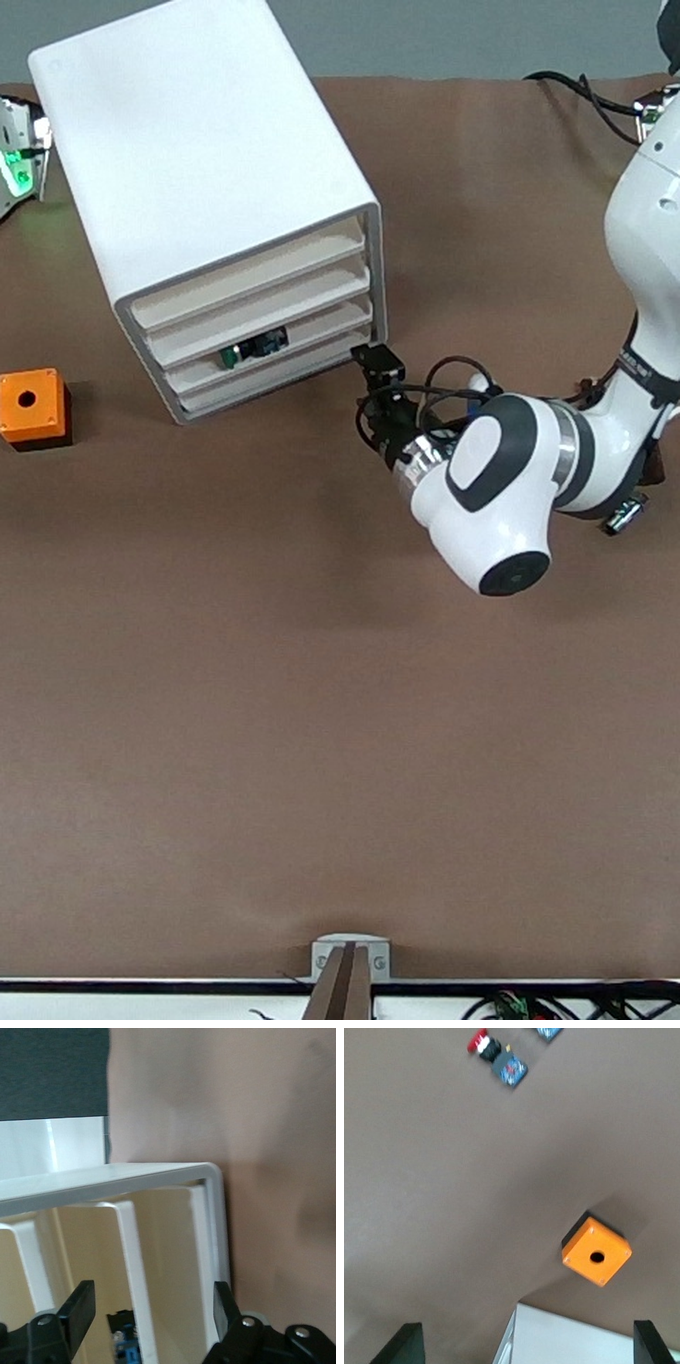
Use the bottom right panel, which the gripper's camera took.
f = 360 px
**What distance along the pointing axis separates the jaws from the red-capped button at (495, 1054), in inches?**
12.8 in

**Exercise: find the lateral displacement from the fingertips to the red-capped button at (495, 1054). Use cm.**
left 5.9 cm

